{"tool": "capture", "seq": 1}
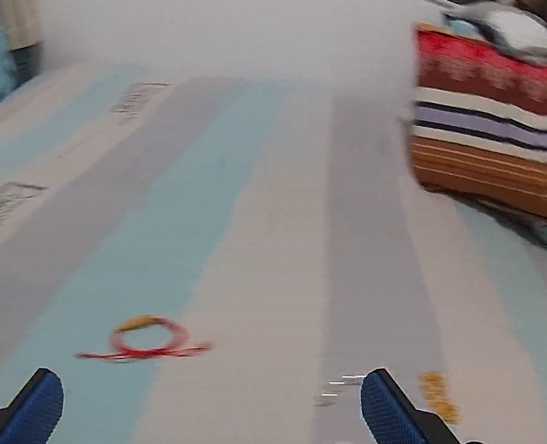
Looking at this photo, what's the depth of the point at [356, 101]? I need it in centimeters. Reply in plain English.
The point at [356, 101] lies at roughly 105.8 centimeters from the camera.

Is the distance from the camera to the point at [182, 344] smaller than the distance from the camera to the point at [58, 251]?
Yes.

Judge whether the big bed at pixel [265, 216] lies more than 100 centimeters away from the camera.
No.

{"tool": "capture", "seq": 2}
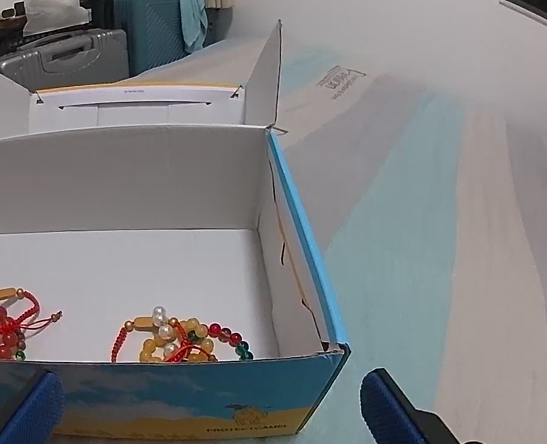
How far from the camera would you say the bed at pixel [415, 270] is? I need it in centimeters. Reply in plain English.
The range from the camera to the bed at pixel [415, 270] is 39.2 centimeters.

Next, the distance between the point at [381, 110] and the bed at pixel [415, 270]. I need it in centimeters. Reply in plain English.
The direct distance between the point at [381, 110] and the bed at pixel [415, 270] works out to 62.0 centimeters.

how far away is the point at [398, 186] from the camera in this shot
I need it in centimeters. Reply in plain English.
The distance from the camera to the point at [398, 186] is 56.4 centimeters.

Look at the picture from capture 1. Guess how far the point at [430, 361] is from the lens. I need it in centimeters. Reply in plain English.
Looking through the camera, the point at [430, 361] is about 36.5 centimeters away.

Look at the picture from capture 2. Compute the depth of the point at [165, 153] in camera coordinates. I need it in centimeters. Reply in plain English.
Along the camera's viewing axis, the point at [165, 153] is 33.0 centimeters out.

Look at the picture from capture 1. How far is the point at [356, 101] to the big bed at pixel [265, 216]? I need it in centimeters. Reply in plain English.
The direct distance between the point at [356, 101] and the big bed at pixel [265, 216] works out to 66.7 centimeters.

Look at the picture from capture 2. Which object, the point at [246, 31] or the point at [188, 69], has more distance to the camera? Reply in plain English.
Of the point at [246, 31] and the point at [188, 69], the more distant from the viewpoint is the point at [246, 31].

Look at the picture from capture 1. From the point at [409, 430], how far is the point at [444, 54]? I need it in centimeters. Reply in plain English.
The straight-line distance between the point at [409, 430] and the point at [444, 54] is 84.6 centimeters.

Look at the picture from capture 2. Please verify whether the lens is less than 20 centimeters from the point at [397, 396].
Yes.

